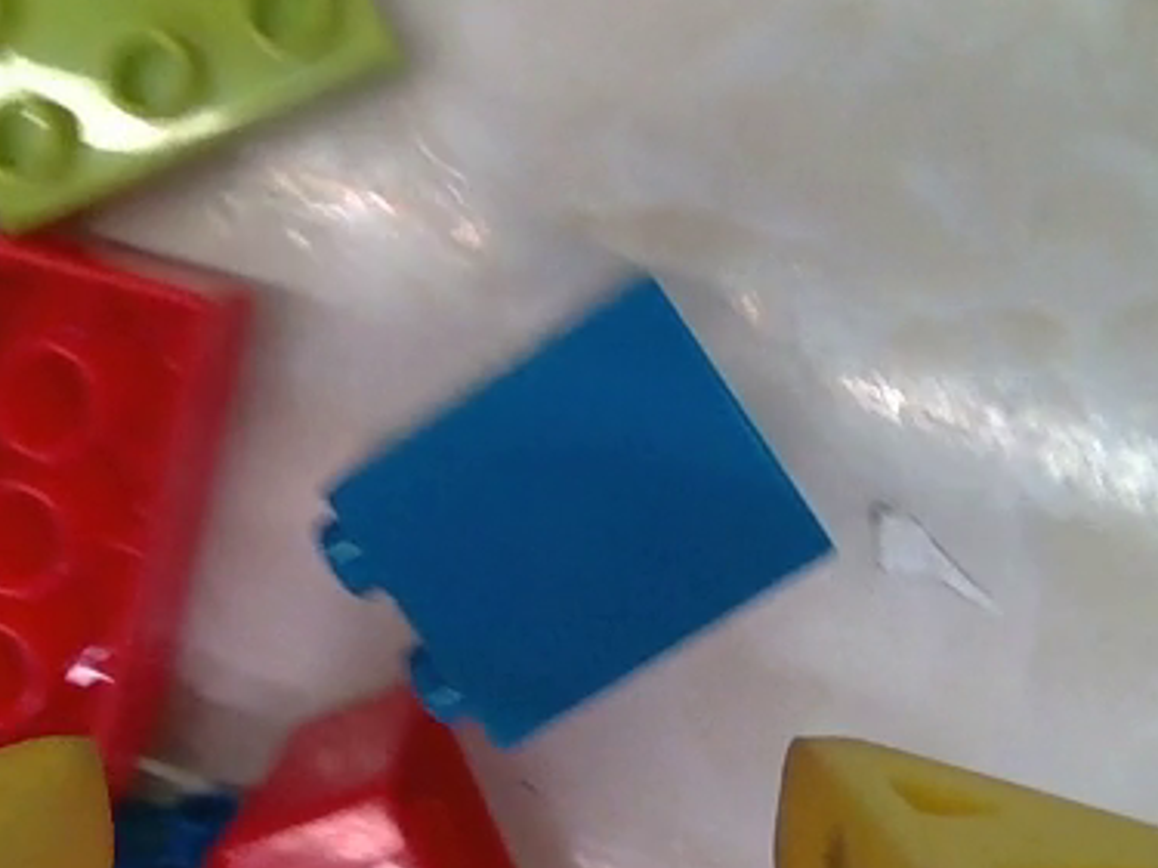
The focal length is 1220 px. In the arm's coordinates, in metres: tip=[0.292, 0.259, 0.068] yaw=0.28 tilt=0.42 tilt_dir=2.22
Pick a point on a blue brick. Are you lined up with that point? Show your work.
Blue brick: at (591, 511)
Where the gripper would land: (482, 686)
Gap right in the picture ≈ 0.010 m
Gap up in the picture ≈ 0.018 m
Picture right, in the arm's axes = (cos(yaw), sin(yaw)) = (cos(0.28), sin(0.28)) = (0.961, 0.276)
Picture up, in the arm's axes = (-sin(yaw), cos(yaw)) = (-0.276, 0.961)
Move = gap right × picture right + gap up × picture up = 0.010 × (0.961, 0.276) + 0.018 × (-0.276, 0.961) = (0.005, 0.020) m
Target = tip + move = (0.292, 0.259) + (0.005, 0.020) = (0.297, 0.279) m
Length of the move = √(0.005² + 0.020²) = 0.021 m
Lined up (within 0.02 m)? 0.021 ≥ 0.02, so no
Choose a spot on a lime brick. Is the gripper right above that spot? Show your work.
Lime brick: at (171, 1)
Where the gripper would land: (482, 686)
Gap right in the picture ≈ -0.034 m
Gap up in the picture ≈ 0.069 m
Picture right, in the arm's axes = (cos(yaw), sin(yaw)) = (cos(0.28), sin(0.28)) = (0.961, 0.276)
Picture up, in the arm's axes = (-sin(yaw), cos(yaw)) = (-0.276, 0.961)
Move = gap right × picture right + gap up × picture up = -0.034 × (0.961, 0.276) + 0.069 × (-0.276, 0.961) = (-0.052, 0.057) m
Target = tip + move = (0.292, 0.259) + (-0.052, 0.057) = (0.240, 0.316) m
Length of the move = √((-0.052)² + 0.057²) = 0.077 m
Lined up (within 0.02 m)? 0.077 ≥ 0.02, so no
